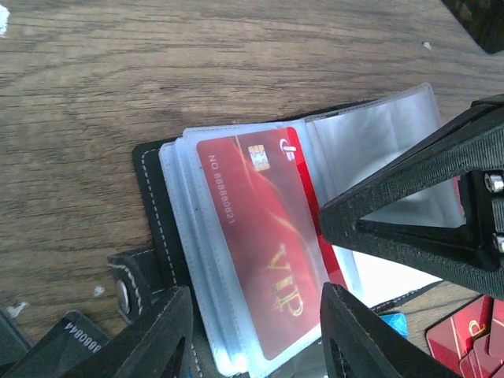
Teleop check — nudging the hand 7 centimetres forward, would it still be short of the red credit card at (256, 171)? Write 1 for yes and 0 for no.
0
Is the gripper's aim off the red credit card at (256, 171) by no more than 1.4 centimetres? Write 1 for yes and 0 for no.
0
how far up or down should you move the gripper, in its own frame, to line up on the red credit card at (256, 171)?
up 2.5 centimetres
